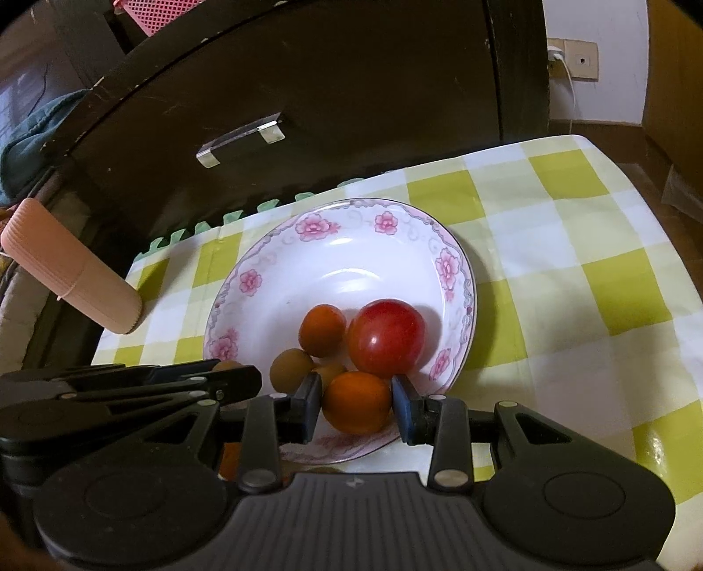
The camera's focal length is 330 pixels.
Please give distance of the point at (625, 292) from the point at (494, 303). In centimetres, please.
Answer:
9.5 cm
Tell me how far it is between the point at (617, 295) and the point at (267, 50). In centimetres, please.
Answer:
30.5 cm
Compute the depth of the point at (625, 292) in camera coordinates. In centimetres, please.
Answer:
15.8 cm
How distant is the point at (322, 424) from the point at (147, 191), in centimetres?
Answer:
33.0 cm
